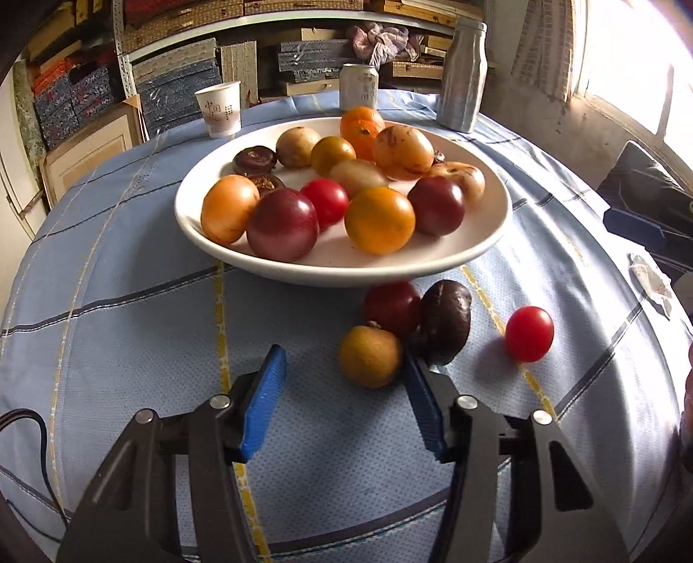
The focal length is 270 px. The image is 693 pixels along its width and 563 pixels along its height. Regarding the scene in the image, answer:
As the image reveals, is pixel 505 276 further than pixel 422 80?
No

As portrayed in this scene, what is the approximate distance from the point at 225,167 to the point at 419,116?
371 millimetres

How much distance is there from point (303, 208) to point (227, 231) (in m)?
0.044

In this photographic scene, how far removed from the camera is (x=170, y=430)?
6.2cm

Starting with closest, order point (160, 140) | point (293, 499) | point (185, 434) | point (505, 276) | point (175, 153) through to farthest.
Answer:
point (185, 434), point (293, 499), point (505, 276), point (175, 153), point (160, 140)

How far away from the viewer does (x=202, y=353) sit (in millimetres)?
128

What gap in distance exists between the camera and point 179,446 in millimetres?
59

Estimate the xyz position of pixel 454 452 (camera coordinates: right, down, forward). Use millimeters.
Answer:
(32, 48, 60)

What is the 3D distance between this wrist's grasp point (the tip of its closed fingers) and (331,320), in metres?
0.021

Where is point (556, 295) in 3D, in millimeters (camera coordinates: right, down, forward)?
(163, 7, 154)

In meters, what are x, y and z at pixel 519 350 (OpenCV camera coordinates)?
(0.095, 0.035, 0.117)

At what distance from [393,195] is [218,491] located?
141 millimetres

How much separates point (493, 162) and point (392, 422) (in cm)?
34.6

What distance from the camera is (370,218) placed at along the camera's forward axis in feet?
0.431

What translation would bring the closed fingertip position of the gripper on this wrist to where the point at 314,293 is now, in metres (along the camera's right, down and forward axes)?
(-0.016, -0.030, 0.023)

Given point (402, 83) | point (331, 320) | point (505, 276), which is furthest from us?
point (402, 83)

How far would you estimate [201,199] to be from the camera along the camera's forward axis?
174 mm

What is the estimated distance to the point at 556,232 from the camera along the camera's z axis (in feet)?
0.659

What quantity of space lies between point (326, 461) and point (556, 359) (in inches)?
5.83

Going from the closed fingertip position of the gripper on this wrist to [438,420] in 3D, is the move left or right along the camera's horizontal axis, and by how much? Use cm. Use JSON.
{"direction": "right", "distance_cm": 2.9}

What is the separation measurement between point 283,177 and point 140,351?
181 millimetres

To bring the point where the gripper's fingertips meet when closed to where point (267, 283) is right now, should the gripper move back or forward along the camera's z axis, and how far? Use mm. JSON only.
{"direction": "forward", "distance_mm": 28}

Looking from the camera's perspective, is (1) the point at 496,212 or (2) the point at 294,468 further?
(1) the point at 496,212

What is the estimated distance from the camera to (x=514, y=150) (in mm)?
330

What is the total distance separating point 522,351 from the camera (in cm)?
11.6

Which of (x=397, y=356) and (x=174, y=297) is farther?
(x=174, y=297)

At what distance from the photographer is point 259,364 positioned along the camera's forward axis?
0.126 m
